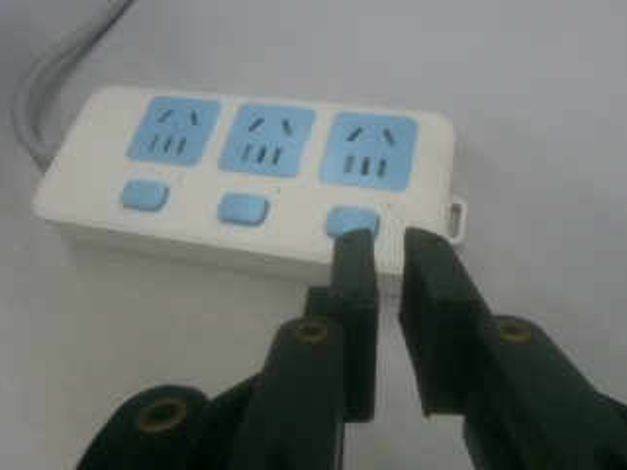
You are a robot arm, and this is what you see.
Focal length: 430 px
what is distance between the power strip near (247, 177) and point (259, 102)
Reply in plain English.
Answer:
Best guess: 37 mm.
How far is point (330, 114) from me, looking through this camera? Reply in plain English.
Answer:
Somewhere near 173 mm.
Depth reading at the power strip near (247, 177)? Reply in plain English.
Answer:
Somewhere near 168 mm.
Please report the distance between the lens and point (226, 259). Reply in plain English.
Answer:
I'd estimate 172 mm.
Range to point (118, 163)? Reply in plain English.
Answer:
I'd estimate 182 mm.
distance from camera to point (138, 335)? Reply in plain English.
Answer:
That's 181 mm.
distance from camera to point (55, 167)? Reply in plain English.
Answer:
187 mm or so.
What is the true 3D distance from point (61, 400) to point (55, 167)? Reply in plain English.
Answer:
My estimate is 95 mm.
